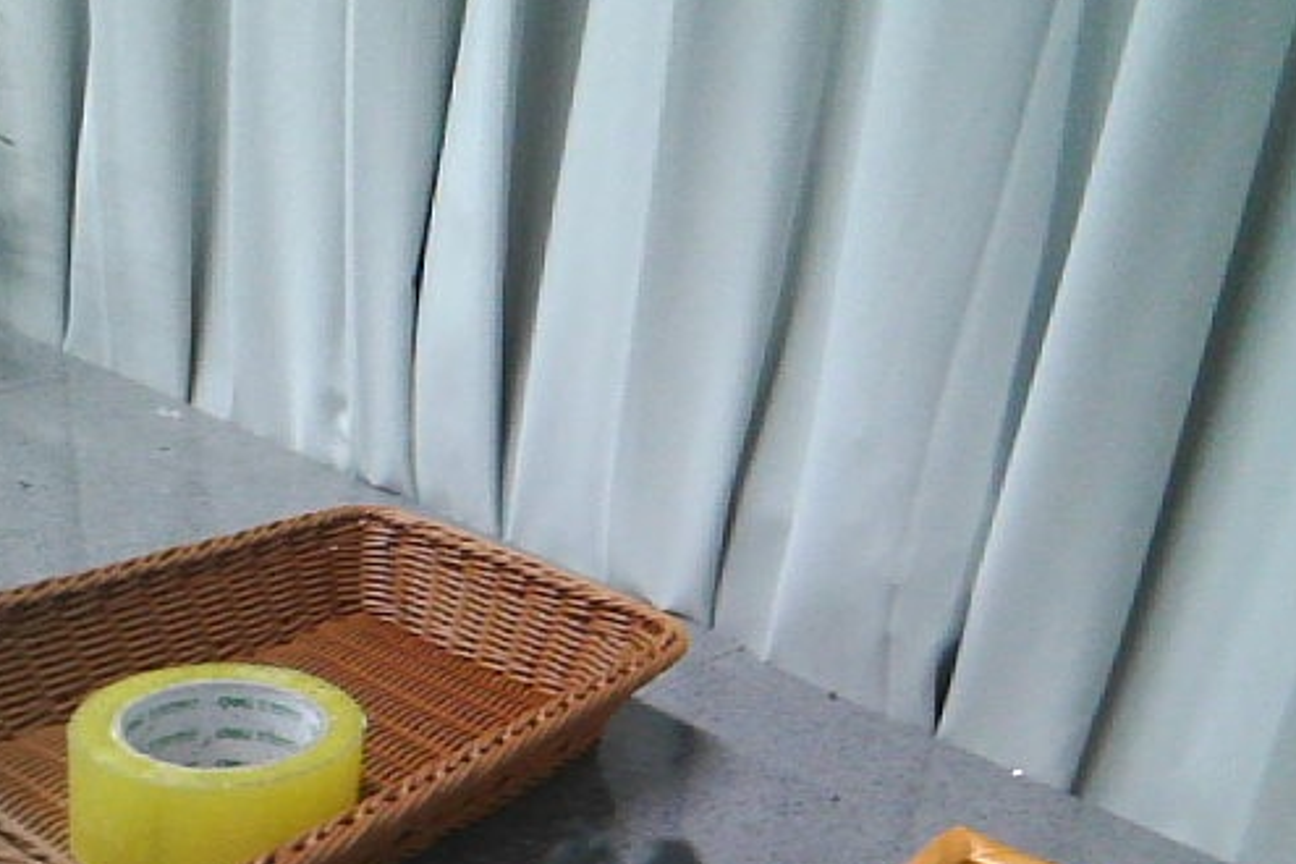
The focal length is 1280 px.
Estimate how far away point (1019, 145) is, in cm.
61.5
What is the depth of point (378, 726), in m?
0.621
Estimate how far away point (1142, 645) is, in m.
0.663
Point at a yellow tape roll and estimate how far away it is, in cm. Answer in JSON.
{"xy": [210, 807], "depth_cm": 45.6}
